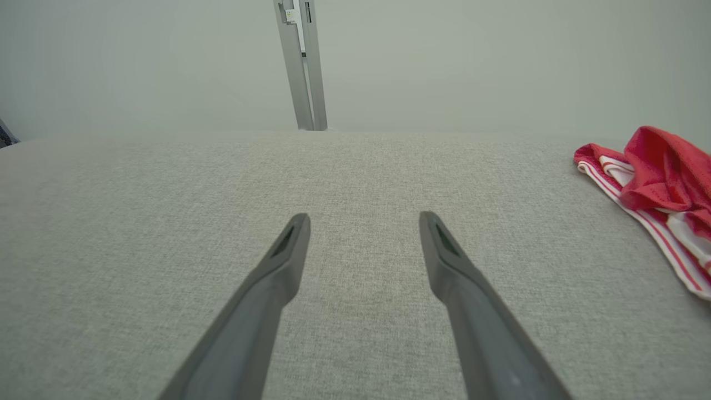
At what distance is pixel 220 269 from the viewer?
180mm

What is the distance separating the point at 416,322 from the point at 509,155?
0.228 m

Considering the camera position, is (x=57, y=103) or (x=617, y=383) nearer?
(x=617, y=383)

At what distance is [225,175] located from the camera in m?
0.273

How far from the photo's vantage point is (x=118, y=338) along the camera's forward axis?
0.148 meters

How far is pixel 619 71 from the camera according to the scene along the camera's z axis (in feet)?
1.718

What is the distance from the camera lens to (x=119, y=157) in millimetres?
325

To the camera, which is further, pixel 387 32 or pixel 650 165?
pixel 387 32

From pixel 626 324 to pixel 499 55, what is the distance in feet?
1.818

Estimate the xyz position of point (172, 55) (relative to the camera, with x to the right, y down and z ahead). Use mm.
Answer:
(-424, -337, 626)

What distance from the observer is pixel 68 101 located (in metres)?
0.734

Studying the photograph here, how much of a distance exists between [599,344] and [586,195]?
0.143 m

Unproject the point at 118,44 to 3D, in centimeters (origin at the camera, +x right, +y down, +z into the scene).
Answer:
(-56.1, -36.9, 62.3)

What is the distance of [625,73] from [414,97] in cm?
42.3

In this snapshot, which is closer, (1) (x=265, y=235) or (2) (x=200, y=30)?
(1) (x=265, y=235)

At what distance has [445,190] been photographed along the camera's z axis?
0.789ft

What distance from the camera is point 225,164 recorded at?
0.955ft
